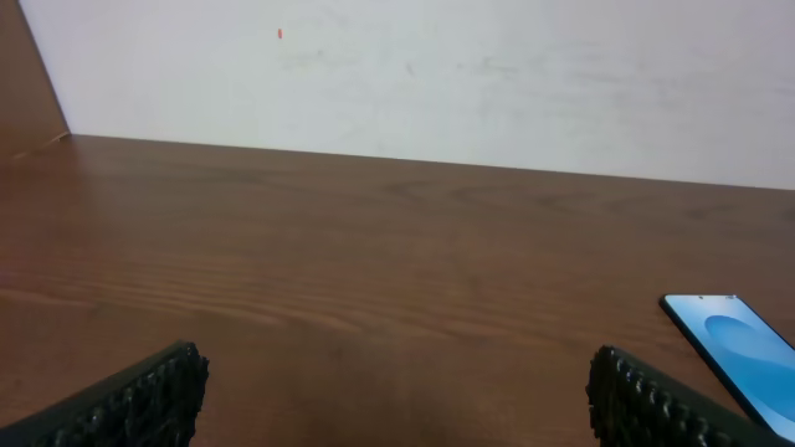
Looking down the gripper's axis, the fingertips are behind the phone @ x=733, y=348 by 6.7 inches.
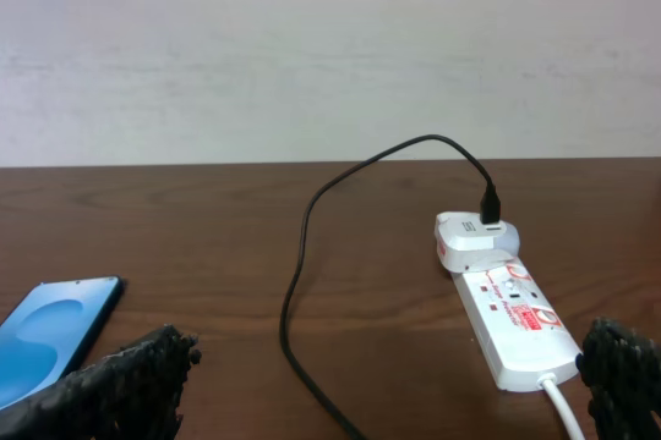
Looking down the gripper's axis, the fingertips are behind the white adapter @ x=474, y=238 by 9.2 inches.
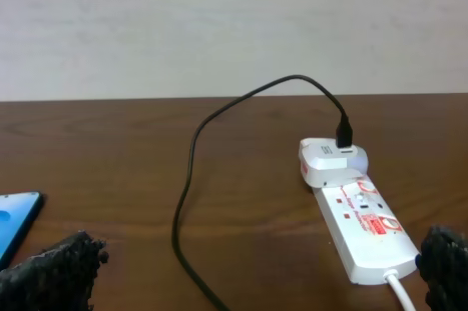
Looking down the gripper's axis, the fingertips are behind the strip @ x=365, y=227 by 6.8 inches.
